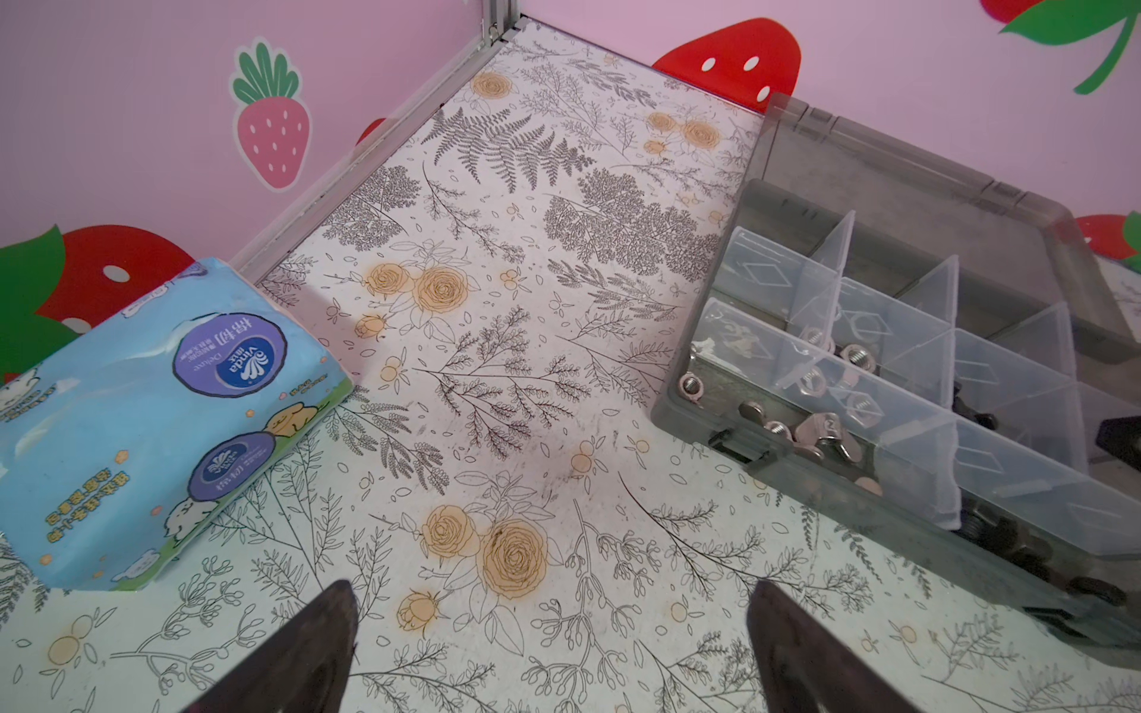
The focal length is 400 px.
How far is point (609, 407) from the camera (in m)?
0.272
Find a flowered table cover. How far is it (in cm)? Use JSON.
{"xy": [552, 548], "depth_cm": 23.3}
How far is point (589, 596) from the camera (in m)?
0.224
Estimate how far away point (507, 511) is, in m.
0.239
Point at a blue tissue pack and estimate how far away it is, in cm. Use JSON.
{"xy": [164, 409], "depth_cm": 18.0}
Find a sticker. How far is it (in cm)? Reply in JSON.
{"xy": [232, 352], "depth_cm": 19.7}
